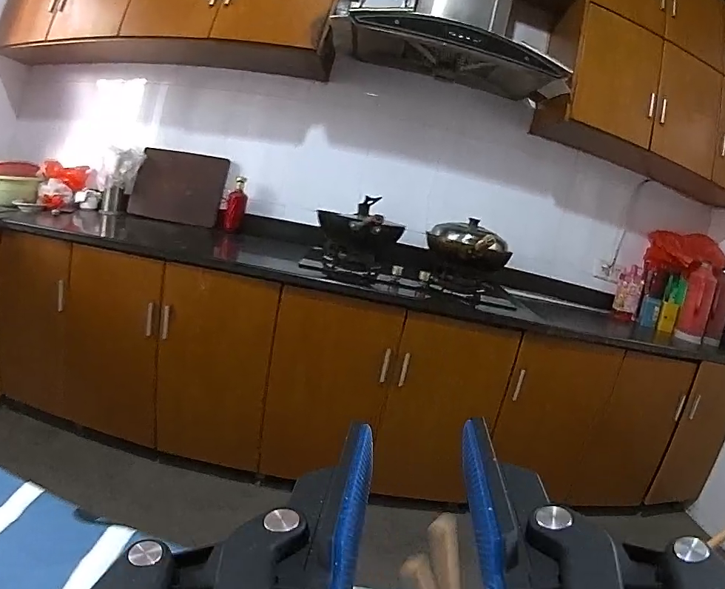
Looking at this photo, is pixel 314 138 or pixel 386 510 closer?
pixel 386 510

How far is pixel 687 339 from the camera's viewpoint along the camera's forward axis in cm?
159.6

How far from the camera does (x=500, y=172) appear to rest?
72.25 inches

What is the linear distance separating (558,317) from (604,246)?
0.622 meters

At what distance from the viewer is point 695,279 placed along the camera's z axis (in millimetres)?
1574

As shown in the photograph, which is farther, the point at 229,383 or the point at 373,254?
the point at 373,254

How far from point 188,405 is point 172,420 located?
93mm

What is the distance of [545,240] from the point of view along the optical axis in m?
1.885

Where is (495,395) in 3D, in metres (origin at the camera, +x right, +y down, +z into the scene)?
(0.426, 0.327, 1.410)

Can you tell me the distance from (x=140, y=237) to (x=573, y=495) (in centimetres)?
183.5

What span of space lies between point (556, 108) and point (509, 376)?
103.7cm

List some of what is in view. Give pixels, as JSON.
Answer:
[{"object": "blue striped cloth", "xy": [12, 576]}]

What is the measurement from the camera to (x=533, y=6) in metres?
1.679

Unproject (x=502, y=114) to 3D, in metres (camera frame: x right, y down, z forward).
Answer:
(0.581, -0.782, 1.790)

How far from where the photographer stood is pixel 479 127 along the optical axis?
1.800 meters

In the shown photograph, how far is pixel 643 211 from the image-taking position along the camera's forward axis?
1.862 meters

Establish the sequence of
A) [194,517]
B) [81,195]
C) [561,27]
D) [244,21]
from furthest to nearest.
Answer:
[81,195] > [561,27] > [244,21] > [194,517]

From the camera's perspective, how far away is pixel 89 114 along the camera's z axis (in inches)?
69.14
